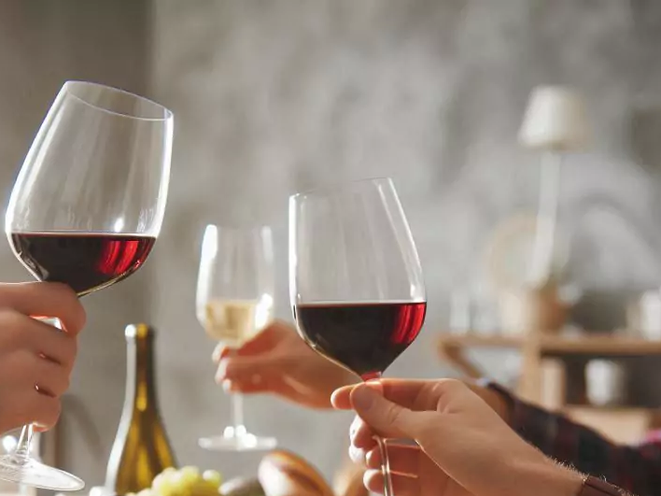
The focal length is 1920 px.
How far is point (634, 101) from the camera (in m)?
4.019
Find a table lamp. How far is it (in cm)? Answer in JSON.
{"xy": [553, 142], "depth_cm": 396.2}
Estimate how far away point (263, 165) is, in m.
5.077
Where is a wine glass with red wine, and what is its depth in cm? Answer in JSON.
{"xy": [84, 216], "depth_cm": 120.8}
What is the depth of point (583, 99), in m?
4.045
